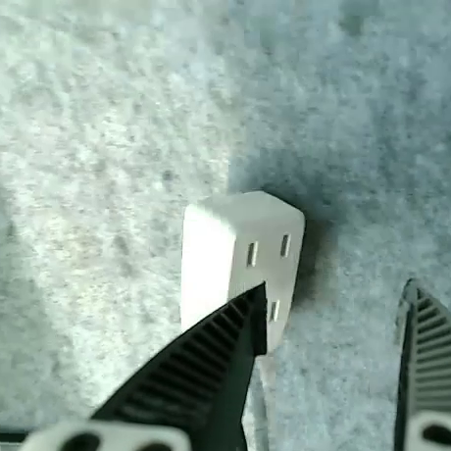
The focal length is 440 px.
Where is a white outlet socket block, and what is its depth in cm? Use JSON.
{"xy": [235, 258], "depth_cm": 11.6}
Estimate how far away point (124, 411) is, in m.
0.082
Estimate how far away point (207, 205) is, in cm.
11.8
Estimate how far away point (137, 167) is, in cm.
13.4
